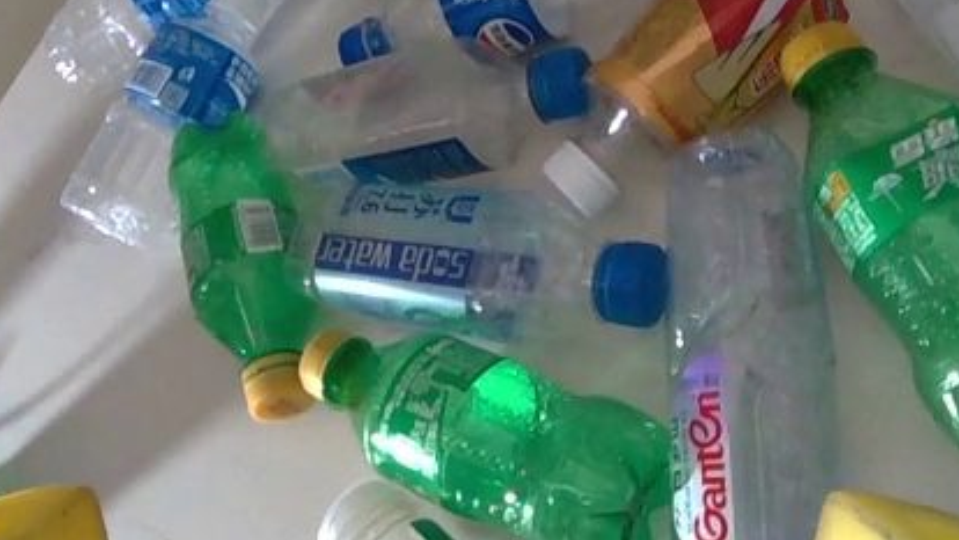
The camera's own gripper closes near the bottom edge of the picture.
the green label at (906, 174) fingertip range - 23.8 cm.
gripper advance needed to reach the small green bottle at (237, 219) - 30.8 cm.
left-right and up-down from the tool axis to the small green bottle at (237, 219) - Left 10.2 cm and down 12.3 cm.
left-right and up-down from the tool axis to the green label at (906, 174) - Right 13.9 cm and down 4.5 cm.
